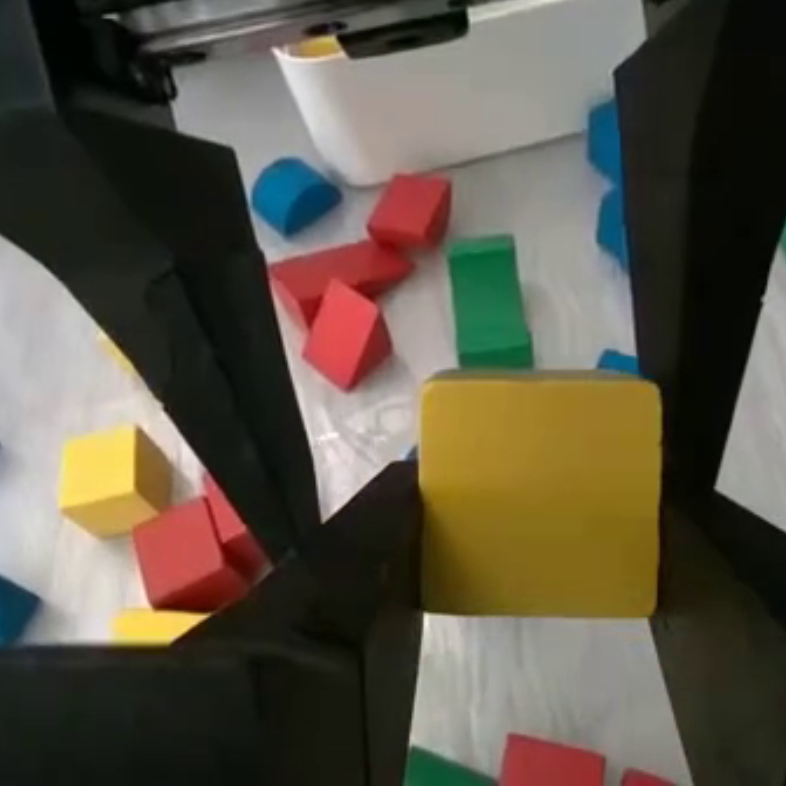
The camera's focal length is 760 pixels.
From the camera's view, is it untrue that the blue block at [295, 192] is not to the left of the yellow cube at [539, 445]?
yes

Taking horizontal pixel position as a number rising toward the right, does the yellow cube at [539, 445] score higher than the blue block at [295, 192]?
yes

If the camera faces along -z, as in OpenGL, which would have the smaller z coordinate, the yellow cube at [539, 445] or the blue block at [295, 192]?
the blue block

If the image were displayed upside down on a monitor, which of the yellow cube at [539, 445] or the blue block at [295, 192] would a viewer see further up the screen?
the yellow cube

